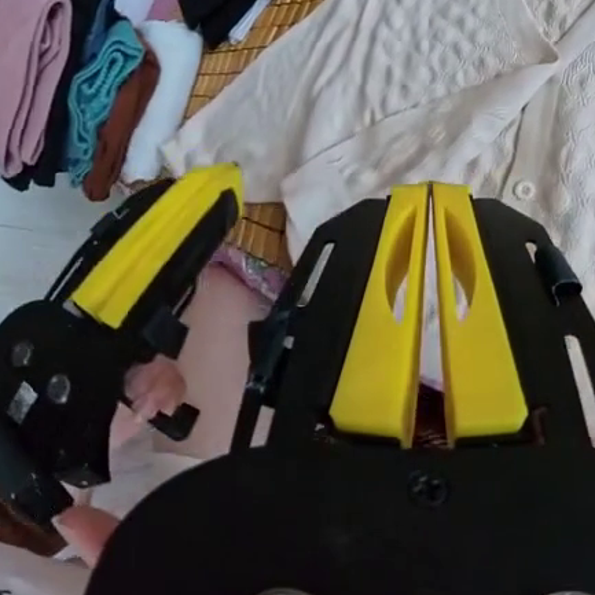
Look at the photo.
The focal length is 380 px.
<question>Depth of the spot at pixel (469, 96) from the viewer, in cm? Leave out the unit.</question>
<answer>27.6</answer>
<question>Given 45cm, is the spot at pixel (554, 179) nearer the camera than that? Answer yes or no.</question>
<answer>yes</answer>
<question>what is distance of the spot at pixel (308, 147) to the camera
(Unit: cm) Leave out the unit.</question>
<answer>38.6</answer>
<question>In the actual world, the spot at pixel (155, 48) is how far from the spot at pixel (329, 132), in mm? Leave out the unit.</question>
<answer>372</answer>
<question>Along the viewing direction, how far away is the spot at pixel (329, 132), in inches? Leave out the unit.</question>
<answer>14.8</answer>
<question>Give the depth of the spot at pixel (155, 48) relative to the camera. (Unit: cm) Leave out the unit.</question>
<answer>52.5</answer>
